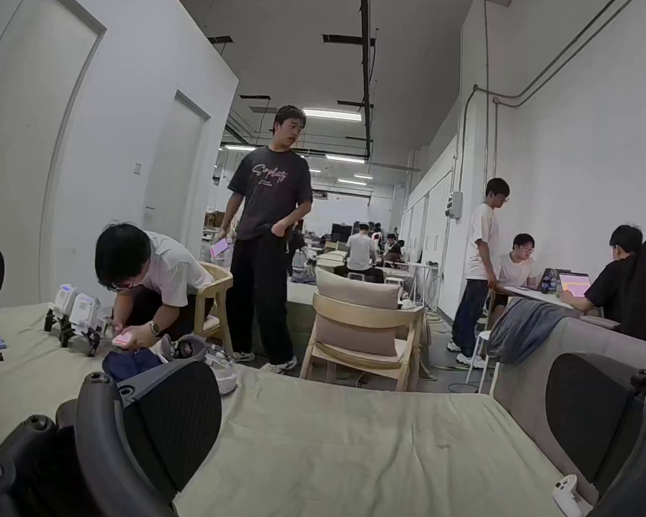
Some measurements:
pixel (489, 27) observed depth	299 cm.
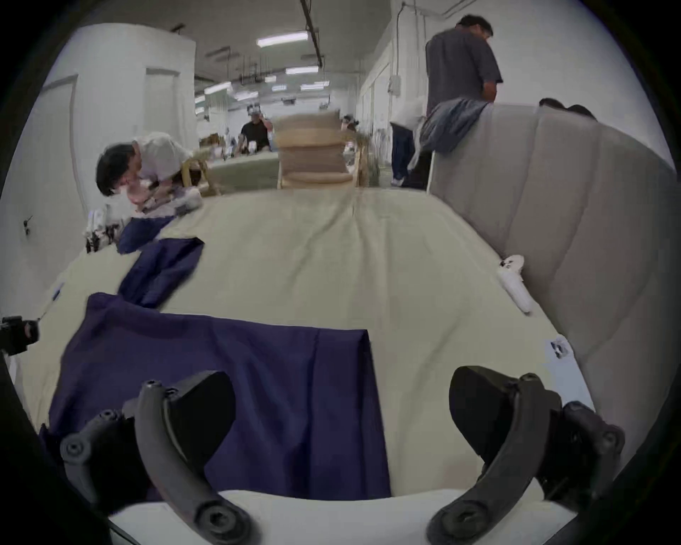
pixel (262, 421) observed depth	16 cm.
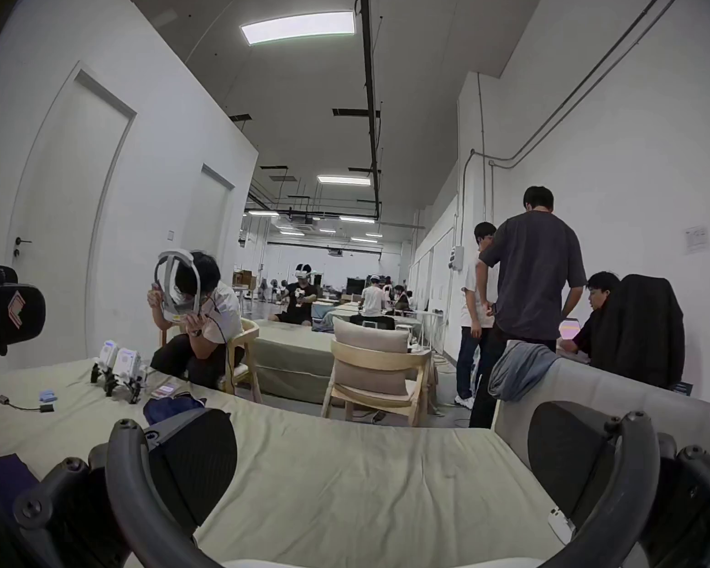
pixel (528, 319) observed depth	108 cm.
